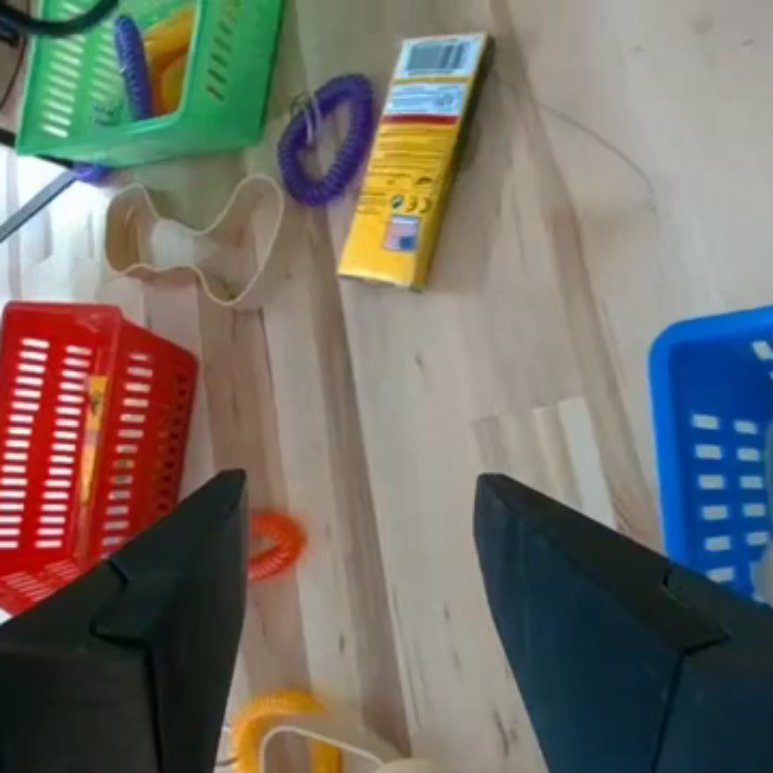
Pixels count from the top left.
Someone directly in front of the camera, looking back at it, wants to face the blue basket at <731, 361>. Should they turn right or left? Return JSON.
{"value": "left"}

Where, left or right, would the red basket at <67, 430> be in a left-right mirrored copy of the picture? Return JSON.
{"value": "right"}

